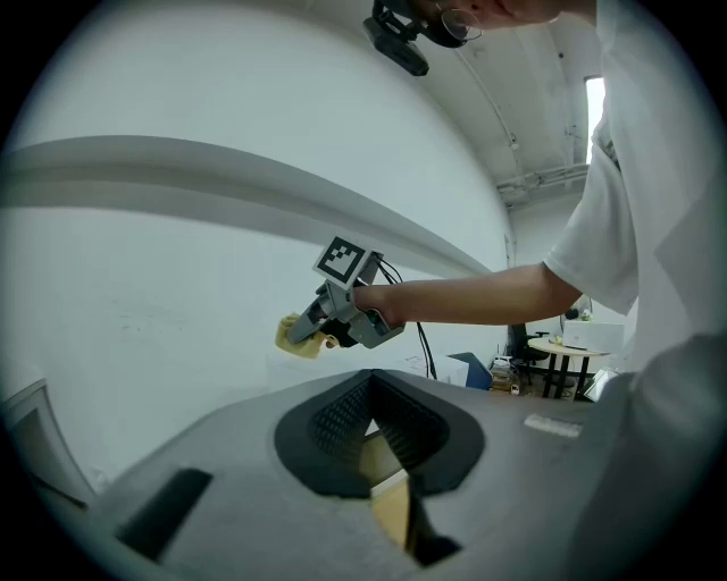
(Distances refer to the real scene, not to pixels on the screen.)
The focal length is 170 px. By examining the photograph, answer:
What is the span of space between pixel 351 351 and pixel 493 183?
131.24 inches

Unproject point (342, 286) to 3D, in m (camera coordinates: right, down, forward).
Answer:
(-0.029, -0.003, 0.213)

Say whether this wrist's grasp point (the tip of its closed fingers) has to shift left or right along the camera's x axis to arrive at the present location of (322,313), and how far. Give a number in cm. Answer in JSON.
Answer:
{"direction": "left", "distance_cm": 7.1}

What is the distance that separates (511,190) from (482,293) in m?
3.661

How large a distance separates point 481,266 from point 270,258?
1520 millimetres

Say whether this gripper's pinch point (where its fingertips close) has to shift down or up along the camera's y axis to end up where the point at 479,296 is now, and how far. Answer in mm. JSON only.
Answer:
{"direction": "up", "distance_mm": 43}

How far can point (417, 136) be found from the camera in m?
0.844

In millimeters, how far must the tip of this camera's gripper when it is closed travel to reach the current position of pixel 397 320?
139

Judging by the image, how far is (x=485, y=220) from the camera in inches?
58.96

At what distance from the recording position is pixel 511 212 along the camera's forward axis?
8.826 feet

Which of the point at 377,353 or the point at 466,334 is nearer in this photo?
the point at 377,353

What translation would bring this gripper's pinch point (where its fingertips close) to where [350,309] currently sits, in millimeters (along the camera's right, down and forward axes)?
(-27, -28, 107)

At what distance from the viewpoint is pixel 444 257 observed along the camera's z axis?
1.124m

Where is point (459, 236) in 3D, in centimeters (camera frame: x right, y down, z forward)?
(61.1, -34.3, 101.4)

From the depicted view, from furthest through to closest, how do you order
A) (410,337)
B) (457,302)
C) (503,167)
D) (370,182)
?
(503,167), (410,337), (370,182), (457,302)

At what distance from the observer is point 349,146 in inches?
20.69

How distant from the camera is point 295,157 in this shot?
41.0 centimetres

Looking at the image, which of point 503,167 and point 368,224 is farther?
point 503,167

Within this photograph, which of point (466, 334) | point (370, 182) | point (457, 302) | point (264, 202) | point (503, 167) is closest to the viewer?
point (457, 302)

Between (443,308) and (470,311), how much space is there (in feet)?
0.130

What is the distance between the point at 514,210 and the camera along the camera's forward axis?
2.653 metres

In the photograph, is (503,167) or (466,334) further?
(503,167)

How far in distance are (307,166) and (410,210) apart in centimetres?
46.2

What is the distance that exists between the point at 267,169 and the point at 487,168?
10.088ft

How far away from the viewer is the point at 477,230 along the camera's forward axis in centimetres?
127.9

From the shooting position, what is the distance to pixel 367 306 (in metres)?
0.242

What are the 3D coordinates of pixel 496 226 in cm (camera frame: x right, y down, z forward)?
(169.0, -81.1, 182.6)
